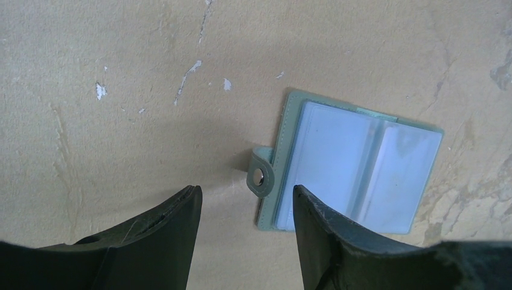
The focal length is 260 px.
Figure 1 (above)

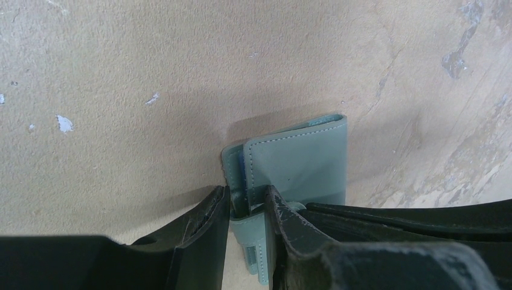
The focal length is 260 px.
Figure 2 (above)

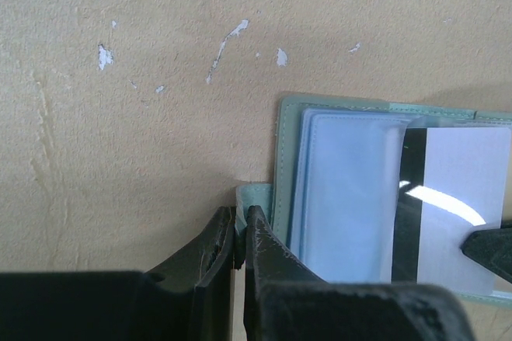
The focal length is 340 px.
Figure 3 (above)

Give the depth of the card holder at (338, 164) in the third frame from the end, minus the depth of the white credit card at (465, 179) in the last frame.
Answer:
3.4 cm
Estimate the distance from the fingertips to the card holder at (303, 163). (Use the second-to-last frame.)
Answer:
3.7 cm
